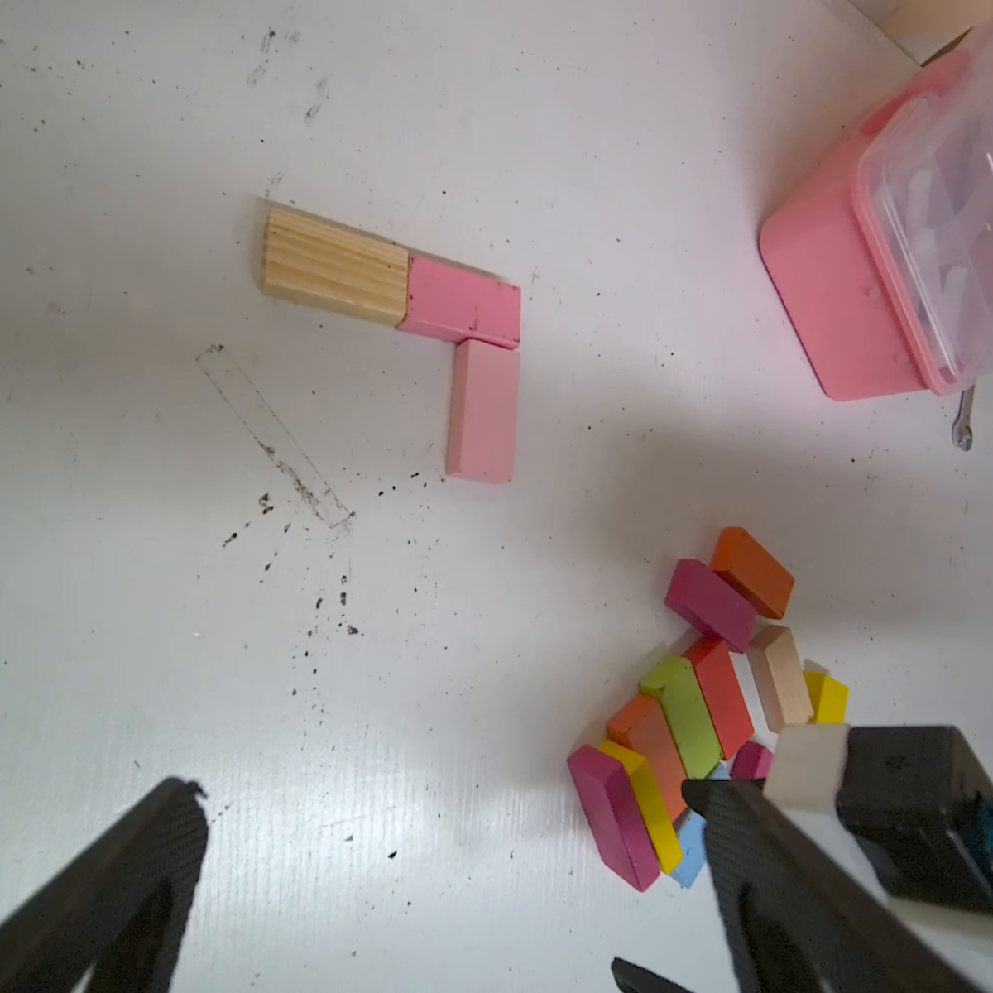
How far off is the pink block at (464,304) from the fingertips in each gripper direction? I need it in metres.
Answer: right: 0.003, up: 0.046, forward: 0.205
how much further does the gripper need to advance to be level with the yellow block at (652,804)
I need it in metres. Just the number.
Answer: 0.118
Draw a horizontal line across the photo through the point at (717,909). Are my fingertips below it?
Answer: no
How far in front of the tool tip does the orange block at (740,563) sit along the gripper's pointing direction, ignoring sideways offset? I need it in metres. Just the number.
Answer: 0.221
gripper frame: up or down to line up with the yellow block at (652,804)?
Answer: down
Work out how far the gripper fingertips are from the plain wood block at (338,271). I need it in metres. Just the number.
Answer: 0.200
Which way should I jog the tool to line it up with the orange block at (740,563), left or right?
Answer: right
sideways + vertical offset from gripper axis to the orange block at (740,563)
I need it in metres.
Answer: right: 0.171, down: 0.099
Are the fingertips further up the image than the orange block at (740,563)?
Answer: no
